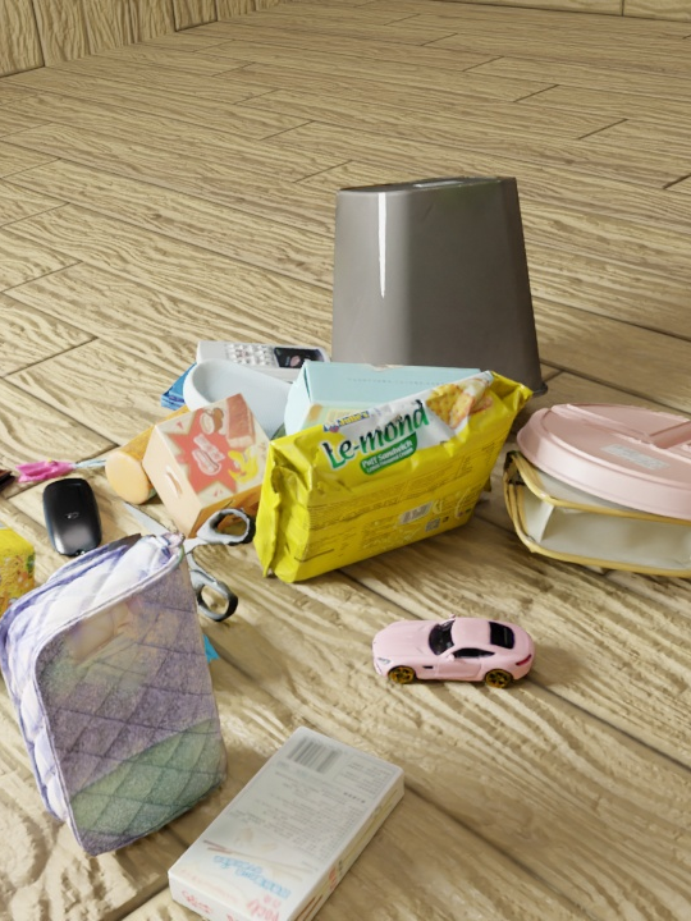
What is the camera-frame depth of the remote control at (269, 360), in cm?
130.8
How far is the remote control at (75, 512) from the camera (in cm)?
113.6
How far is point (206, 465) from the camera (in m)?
1.048
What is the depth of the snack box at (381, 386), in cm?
107.2
